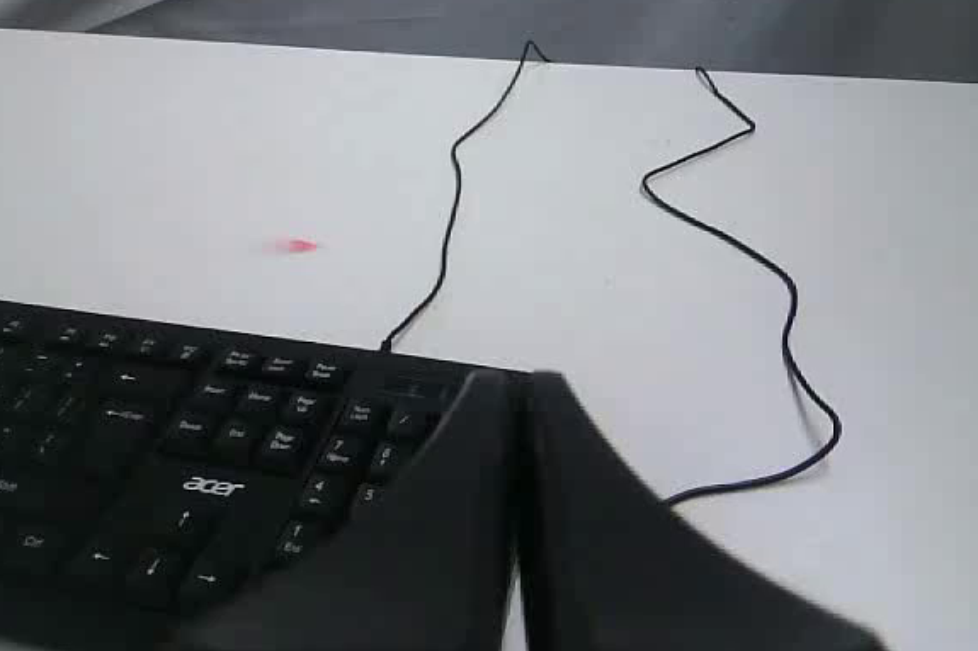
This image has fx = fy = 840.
TCP lateral offset to the keyboard near (153,466): 4.9 inches to the left
gripper advance to level with the keyboard near (153,466): 6.1 inches
